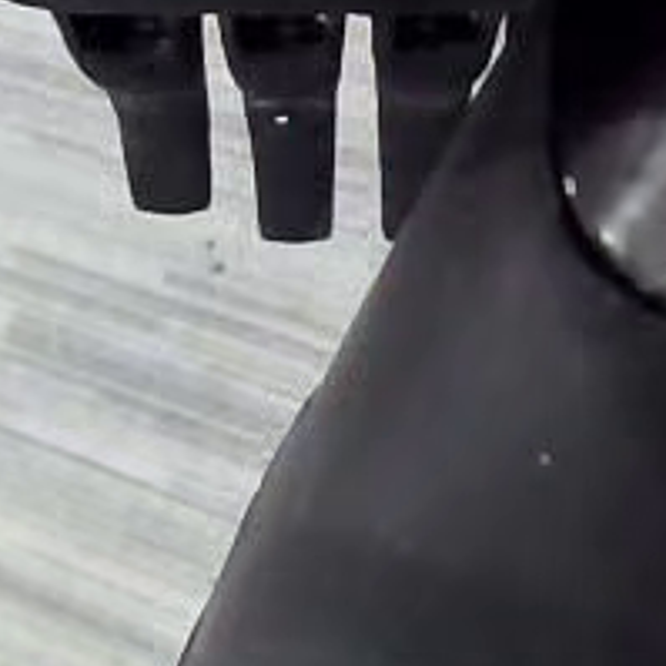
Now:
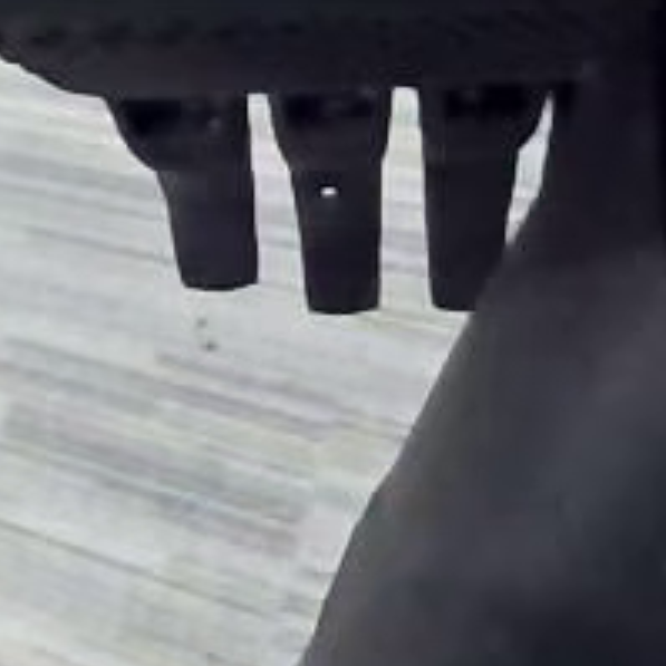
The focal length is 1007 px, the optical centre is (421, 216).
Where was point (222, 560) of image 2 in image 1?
[223, 478]
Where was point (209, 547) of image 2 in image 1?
[210, 464]
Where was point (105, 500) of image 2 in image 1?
[107, 412]
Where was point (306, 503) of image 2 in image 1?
hidden
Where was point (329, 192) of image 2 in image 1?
moved
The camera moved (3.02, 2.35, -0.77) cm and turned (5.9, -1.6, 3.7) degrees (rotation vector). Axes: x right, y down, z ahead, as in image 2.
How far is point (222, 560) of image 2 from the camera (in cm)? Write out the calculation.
Same point in image 1: (223, 478)
Lens distortion: small
Without the rotation = (223, 478) rotated by (-5.9, 1.6, -3.7) degrees = (267, 602)
Disparity in x = 267 - 222 = 45 px
Pixels from centre = 267 - 421 = -154 px
Depth = (focal length * move right - pixels from centre * move ahead) / disparity = (1007 * 3.02 - (-154) * (-0.77)) / 45 = (3041.14 - 118.58) / 45 = 2922.56 / 45 = 64.9 cm
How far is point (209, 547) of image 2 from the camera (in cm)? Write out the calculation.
Same point in image 1: (210, 464)
Lens distortion: small
Without the rotation = (210, 464) rotated by (-5.9, 1.6, -3.7) degrees = (253, 588)
Disparity in x = 253 - 209 = 44 px
Pixels from centre = 253 - 421 = -168 px
Depth = (focal length * move right - pixels from centre * move ahead) / disparity = (1007 * 3.02 - (-168) * (-0.77)) / 44 = (3041.14 - 129.36) / 44 = 2911.78 / 44 = 66.2 cm
